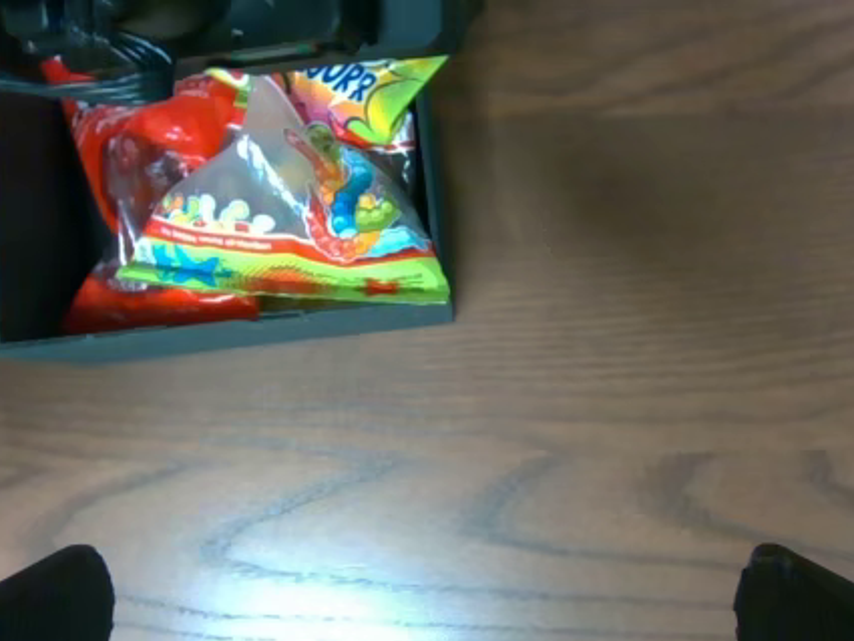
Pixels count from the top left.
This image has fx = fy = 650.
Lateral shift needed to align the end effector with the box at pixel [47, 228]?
Left 18.4cm
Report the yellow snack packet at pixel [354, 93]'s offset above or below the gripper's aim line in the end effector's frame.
Up 5.9cm
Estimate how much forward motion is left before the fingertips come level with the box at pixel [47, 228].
24.4cm
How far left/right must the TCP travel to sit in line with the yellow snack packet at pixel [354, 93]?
Left 2.9cm
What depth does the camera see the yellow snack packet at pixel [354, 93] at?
27.9cm
